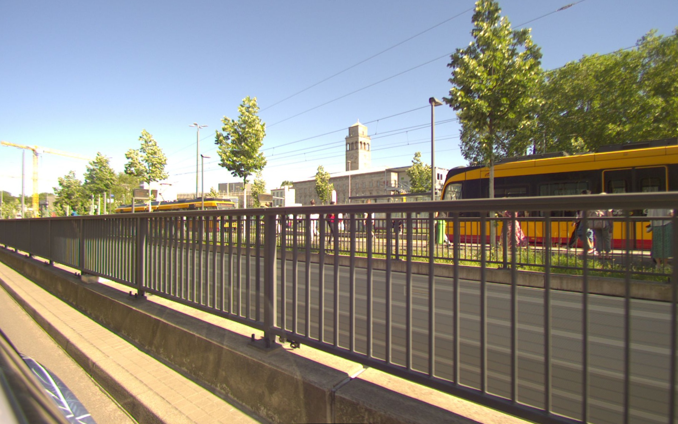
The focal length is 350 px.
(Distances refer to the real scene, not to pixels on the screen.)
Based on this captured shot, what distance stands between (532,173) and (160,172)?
67.3ft

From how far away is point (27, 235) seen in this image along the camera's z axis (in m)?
9.03

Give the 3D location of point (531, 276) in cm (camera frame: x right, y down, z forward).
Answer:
(361, 117, 642)

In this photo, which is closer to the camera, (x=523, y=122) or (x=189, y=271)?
(x=523, y=122)

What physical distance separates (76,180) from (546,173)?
4060 centimetres

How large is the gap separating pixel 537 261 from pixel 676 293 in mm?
2532

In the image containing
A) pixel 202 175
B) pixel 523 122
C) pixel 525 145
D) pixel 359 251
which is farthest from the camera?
pixel 525 145

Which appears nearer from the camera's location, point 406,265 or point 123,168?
point 406,265

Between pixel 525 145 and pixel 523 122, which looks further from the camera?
pixel 525 145

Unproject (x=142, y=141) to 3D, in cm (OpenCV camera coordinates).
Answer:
(-1163, -411, 2145)

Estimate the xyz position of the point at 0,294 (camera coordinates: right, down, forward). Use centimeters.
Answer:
(-669, 164, 708)

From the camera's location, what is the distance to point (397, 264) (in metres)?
8.30

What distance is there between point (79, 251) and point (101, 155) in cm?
2755

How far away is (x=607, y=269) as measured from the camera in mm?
6775

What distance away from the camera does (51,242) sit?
7363 millimetres

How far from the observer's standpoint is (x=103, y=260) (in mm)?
5263

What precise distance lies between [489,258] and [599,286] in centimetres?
238

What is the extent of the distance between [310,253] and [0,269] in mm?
8570

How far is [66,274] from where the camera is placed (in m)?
6.23

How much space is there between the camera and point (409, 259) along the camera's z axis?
9087 millimetres

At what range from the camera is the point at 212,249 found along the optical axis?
1391 centimetres

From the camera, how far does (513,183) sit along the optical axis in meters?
12.5

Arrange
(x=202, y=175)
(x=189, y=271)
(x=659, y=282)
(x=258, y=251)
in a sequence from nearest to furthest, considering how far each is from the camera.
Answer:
1. (x=659, y=282)
2. (x=258, y=251)
3. (x=189, y=271)
4. (x=202, y=175)
